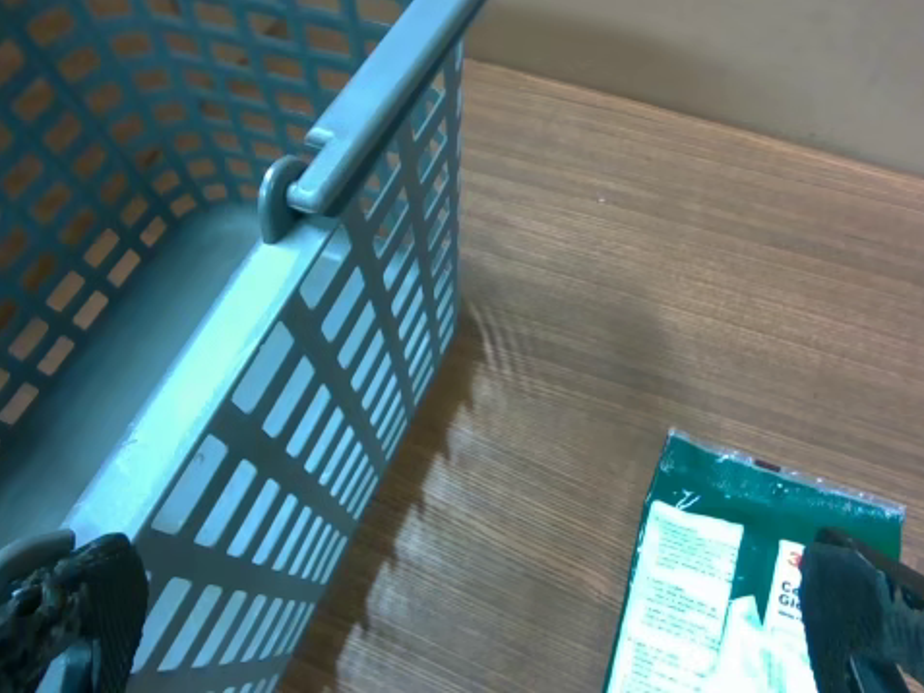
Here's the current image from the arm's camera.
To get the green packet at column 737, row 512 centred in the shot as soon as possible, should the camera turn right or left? right
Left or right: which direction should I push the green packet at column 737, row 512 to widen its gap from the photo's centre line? right
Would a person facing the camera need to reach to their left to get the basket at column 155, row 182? no
